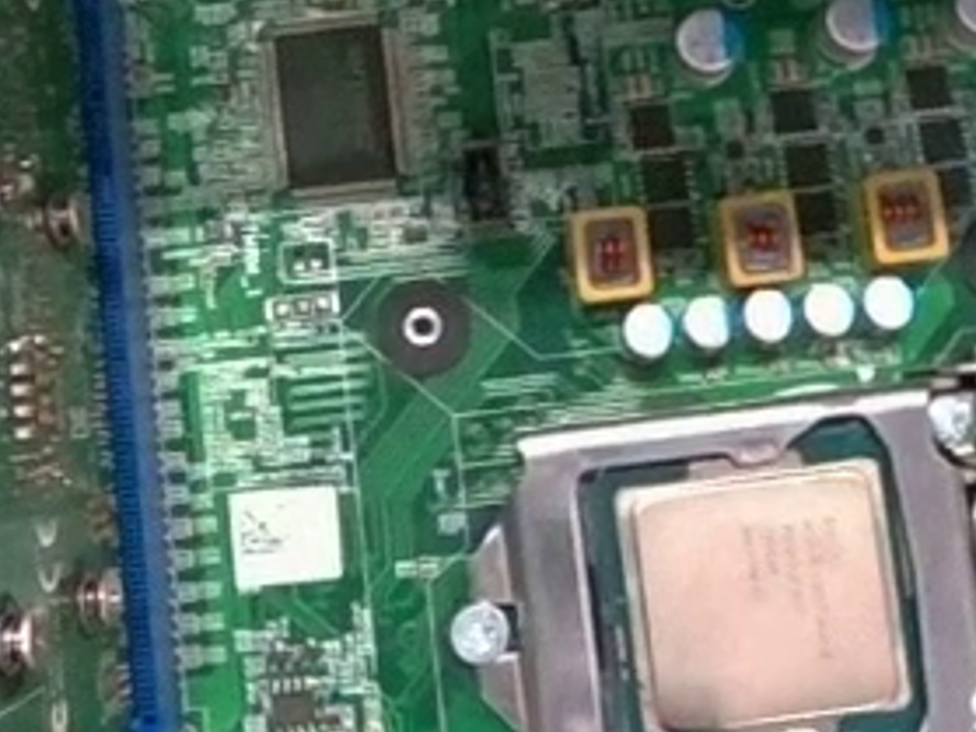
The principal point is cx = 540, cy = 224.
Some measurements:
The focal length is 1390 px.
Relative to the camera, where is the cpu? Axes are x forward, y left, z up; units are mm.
(166, -27, -45)
